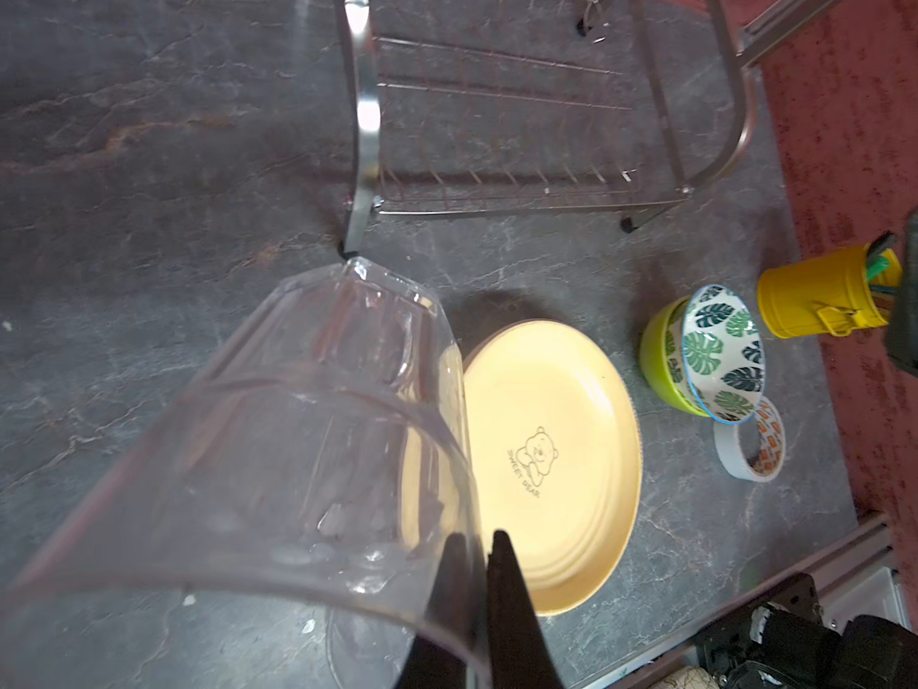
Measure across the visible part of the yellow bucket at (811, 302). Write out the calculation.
Actual size ≈ 8.7 cm
Opposite edges: (808, 260), (829, 333)
Size in the image = √((829 − 808)² + (333 − 260)²) = 76 px
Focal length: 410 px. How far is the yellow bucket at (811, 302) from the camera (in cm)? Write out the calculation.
Distance from the camera = focal length × actual size / size in the image = 410 × 8.7 / 76 = 46.9 cm
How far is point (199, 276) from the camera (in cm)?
28.4
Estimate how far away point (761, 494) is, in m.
0.494
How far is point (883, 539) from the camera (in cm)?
58.4
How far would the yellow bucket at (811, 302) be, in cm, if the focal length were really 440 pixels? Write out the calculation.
Distance from the camera = focal length × actual size / size in the image = 440 × 8.7 / 76 = 50.4 cm
